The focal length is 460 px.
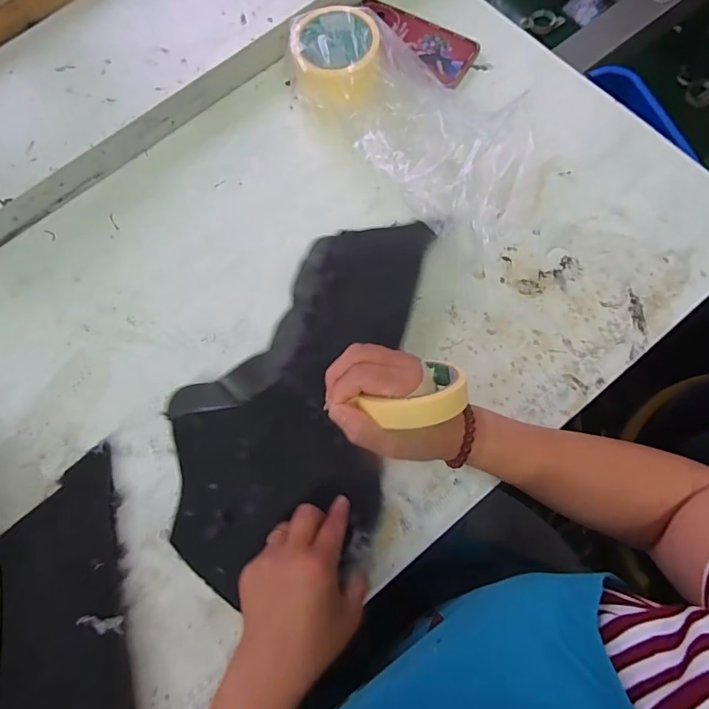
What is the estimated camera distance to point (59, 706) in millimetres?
362

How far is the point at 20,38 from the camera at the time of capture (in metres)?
0.558

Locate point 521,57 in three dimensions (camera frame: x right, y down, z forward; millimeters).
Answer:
(203, -359, 554)

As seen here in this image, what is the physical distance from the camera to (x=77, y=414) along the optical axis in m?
0.470

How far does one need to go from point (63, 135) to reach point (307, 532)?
20.35 inches

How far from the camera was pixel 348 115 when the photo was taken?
0.495 m

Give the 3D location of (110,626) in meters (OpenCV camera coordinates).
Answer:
(-0.206, 0.229, 0.387)

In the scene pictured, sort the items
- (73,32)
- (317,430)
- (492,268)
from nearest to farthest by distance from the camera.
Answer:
(317,430) → (492,268) → (73,32)

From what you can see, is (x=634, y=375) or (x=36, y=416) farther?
(x=634, y=375)

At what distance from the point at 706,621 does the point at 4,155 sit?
732mm

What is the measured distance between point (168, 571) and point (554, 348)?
422mm

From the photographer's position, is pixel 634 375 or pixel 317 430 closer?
pixel 317 430

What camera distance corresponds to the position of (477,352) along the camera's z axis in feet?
1.502

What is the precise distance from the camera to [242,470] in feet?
1.385

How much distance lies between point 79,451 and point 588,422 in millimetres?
1058

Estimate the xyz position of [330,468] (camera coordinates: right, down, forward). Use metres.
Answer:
(-0.022, 0.105, 0.425)

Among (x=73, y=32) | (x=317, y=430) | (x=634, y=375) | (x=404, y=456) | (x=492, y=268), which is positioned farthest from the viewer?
(x=634, y=375)

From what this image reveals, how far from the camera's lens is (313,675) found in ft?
1.060

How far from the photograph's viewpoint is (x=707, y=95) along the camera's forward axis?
131.8 centimetres

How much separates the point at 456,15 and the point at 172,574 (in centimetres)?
71.7

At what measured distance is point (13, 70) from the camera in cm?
55.2

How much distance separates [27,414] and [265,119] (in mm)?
423

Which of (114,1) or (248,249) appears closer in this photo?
(248,249)
